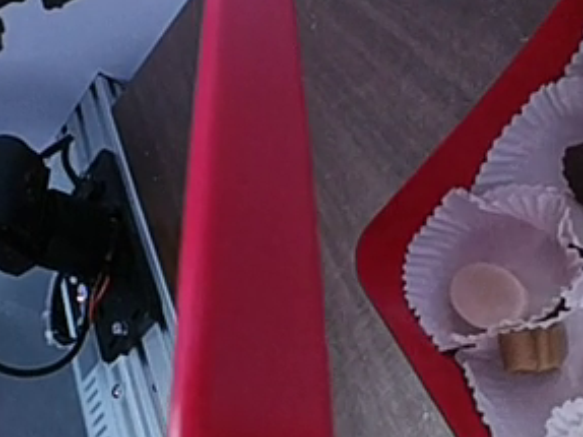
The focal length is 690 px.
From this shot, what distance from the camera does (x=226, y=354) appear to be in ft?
0.170

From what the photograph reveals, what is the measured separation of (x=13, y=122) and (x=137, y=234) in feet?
0.875

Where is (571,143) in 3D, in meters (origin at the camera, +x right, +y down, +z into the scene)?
(0.118, -0.030, 0.274)

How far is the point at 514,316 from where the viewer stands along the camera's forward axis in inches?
10.65

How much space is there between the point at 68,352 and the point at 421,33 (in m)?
0.388

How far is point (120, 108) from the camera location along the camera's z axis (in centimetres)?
63.0

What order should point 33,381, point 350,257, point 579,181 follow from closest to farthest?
point 579,181 → point 350,257 → point 33,381

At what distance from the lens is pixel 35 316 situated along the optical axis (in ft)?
2.050

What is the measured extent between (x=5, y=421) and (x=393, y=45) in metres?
0.499

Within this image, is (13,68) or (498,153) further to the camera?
(13,68)

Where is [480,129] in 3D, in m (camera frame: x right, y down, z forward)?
(0.079, -0.037, 0.279)

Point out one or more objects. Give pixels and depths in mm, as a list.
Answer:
- open red box (470, 391): 269 mm
- lid (238, 309): 54 mm

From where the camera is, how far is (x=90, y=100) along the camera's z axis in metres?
0.684

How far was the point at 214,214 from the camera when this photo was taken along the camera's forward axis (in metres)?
0.061

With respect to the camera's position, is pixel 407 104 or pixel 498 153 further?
pixel 407 104

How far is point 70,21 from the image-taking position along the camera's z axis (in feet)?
2.060

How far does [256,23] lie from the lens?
0.263ft
